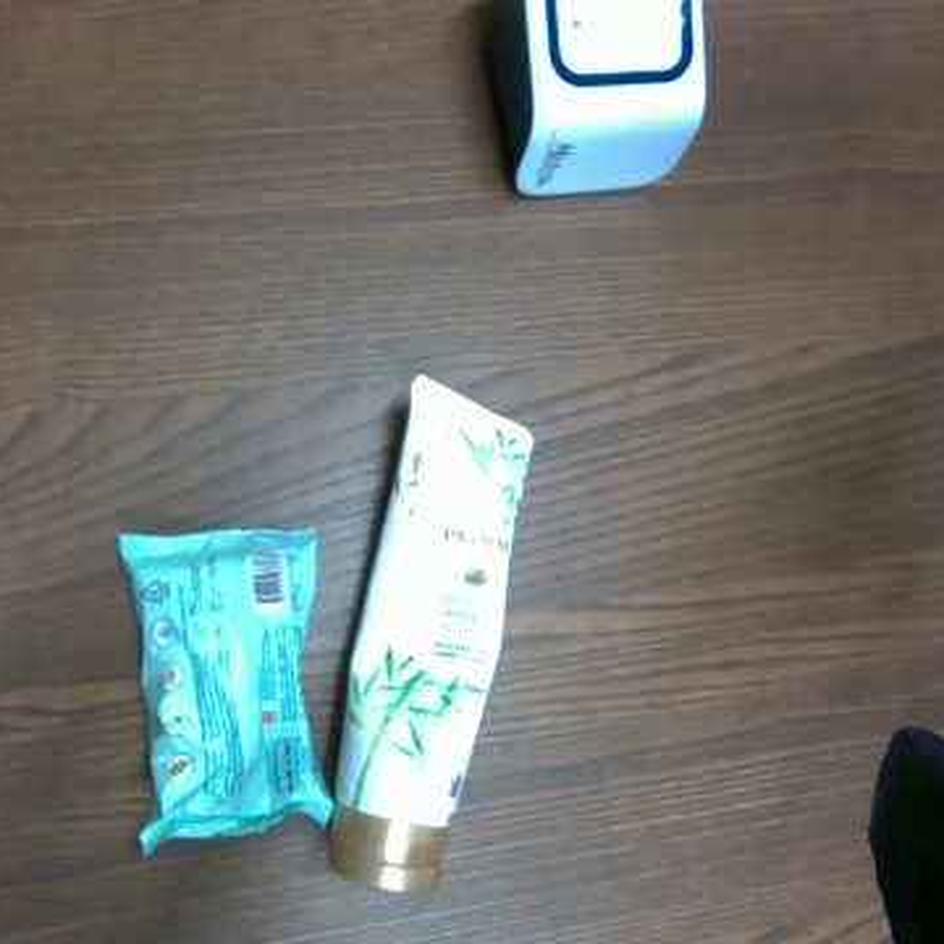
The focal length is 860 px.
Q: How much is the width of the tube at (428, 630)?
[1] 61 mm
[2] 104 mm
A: 1
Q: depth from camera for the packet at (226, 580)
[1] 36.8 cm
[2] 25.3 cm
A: 1
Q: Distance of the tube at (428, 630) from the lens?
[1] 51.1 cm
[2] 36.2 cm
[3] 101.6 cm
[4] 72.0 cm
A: 2
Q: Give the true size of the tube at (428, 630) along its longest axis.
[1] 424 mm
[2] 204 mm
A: 2
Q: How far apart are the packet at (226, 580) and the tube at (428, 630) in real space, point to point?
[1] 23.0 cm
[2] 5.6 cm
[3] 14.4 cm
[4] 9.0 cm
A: 4
